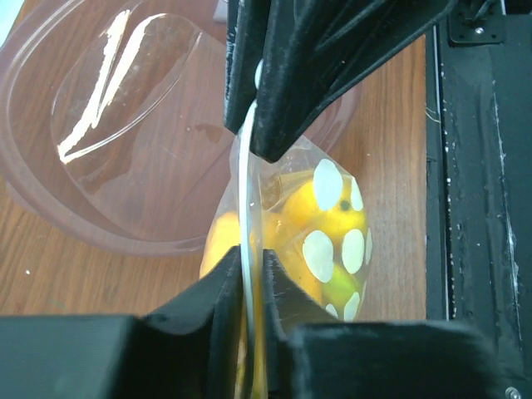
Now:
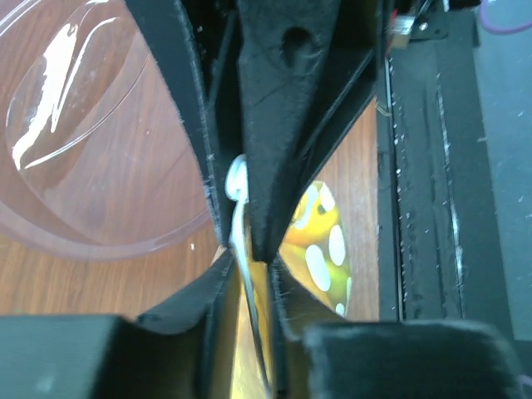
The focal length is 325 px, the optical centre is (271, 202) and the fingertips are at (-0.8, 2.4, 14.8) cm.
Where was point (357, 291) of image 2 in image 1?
[403, 303]
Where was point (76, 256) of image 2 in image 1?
[113, 248]
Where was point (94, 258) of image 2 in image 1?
[130, 251]
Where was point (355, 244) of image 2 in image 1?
[401, 253]
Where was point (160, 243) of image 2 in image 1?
[198, 244]
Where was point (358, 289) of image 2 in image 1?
[404, 301]
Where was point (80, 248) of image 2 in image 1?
[116, 240]
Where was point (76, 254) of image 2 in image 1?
[112, 246]
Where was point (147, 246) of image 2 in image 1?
[184, 245]
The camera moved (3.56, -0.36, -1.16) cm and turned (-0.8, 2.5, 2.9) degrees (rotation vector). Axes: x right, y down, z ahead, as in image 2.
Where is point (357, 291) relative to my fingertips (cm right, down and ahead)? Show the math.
Same point in image 1: (403, 303)
Lens distortion: small
Without the rotation = (403, 303) rotated by (0.8, -2.5, -2.9) degrees = (391, 290)
Disparity in x = 391 - 357 = 34 px
Pixels from centre = 391 - 271 = 120 px
Depth = (focal length · move right - pixels from centre · move ahead) / disparity = (325 · 3.56 - 120 · (-1.16)) / 34 = (1157 - (-139.2)) / 34 = 1296.2 / 34 = 38.1 cm
Right of the camera = (x - centre x) · depth / focal length = (357 - 271) · 38.1 / 325 = 10.1 cm
Down from the camera = (y - centre y) · depth / focal length = (291 - 202) · 38.1 / 325 = 10.4 cm
From the fingertips = (right, down, depth) - fingertips = (10.1, 10.4, 38.1) - (-0.8, 2.4, 14.8) = (10.9, 8.0, 23.3) cm
If I closed now, would that point be between the fingertips? no
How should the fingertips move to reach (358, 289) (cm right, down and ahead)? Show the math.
Same point in image 1: (404, 301)
Lens distortion: small
Without the rotation = (404, 301) rotated by (0.8, -2.5, -2.9) degrees = (392, 288)
Disparity in x = 392 - 358 = 34 px
Pixels from centre = 392 - 271 = 121 px
Depth = (focal length · move right - pixels from centre · move ahead) / disparity = (325 · 3.56 - 121 · (-1.16)) / 34 = (1157 - (-140.36)) / 34 = 1297.36 / 34 = 38.2 cm
Right of the camera = (x - centre x) · depth / focal length = (358 - 271) · 38.2 / 325 = 10.2 cm
Down from the camera = (y - centre y) · depth / focal length = (289 - 202) · 38.2 / 325 = 10.2 cm
From the fingertips = (right, down, depth) - fingertips = (10.2, 10.2, 38.2) - (-0.8, 2.4, 14.8) = (11.0, 7.8, 23.4) cm
If I closed now, would that point be between the fingertips? no
